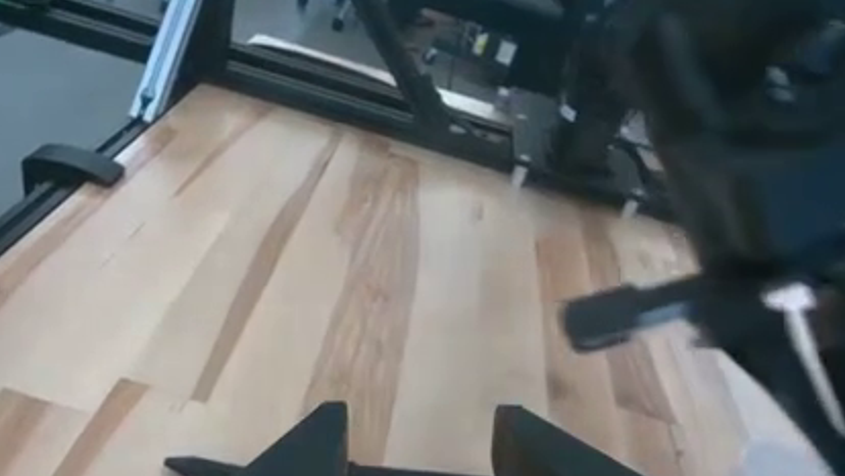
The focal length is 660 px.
If the gripper's shell got scuffed by the black pen seen at (207,466), which side, right or left in the camera's view, would the scuff most likely be on?
Left

Which direction, right or left, would the black pen seen at (207,466) travel in this view if relocated farther from the gripper on the same side?
Left

